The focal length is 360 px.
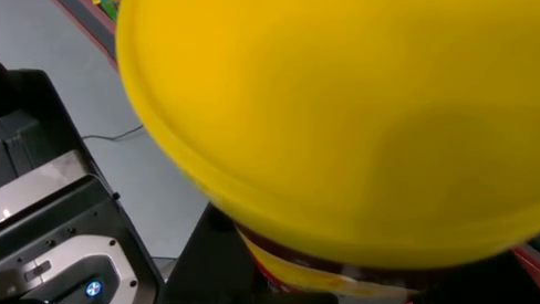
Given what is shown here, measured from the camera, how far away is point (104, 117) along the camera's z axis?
153.2 cm

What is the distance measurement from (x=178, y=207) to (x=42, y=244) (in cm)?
83.0

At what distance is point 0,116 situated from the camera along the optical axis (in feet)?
1.775

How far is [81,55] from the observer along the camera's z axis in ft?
5.581

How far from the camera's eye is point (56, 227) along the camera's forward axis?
480 millimetres

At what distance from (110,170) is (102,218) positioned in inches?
40.76

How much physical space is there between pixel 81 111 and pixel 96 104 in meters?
0.068

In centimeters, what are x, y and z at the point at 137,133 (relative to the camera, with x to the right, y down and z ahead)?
(-52.2, -7.6, 148.8)

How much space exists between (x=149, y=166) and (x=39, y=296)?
0.996 m

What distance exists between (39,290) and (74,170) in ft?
0.475

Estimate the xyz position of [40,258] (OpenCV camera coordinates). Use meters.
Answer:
(-0.267, 0.124, 0.453)

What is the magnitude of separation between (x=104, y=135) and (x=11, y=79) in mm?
980

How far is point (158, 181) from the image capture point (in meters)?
1.359

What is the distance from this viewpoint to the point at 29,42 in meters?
1.807

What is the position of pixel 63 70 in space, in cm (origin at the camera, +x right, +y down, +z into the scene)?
(-92.0, -36.9, 168.7)

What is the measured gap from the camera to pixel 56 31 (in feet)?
5.903

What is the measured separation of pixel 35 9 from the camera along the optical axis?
1901 millimetres

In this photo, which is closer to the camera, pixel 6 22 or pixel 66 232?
pixel 66 232

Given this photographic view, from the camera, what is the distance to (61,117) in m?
0.549
